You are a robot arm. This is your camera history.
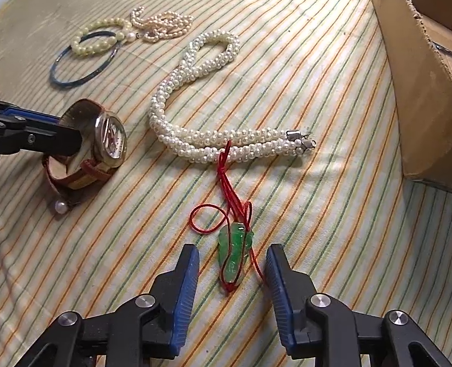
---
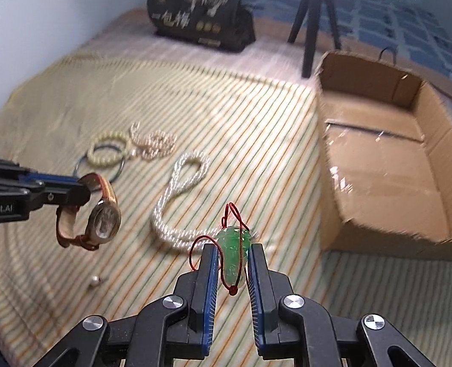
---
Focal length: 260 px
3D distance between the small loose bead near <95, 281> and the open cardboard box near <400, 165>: 0.352m
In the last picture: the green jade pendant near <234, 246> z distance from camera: 0.139m
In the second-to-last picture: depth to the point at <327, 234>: 0.124m
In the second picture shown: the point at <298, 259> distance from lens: 0.217m
